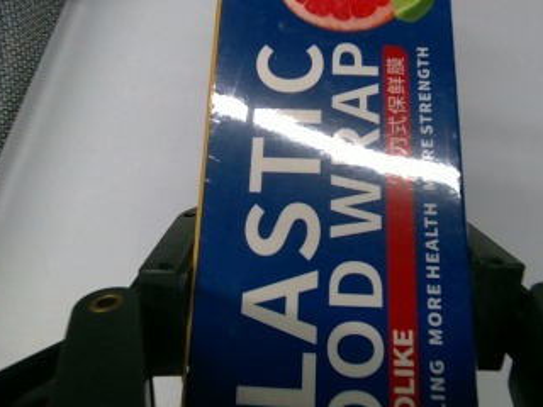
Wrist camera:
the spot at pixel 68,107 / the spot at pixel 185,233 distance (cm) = 21
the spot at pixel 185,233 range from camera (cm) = 9
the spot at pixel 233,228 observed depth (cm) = 8
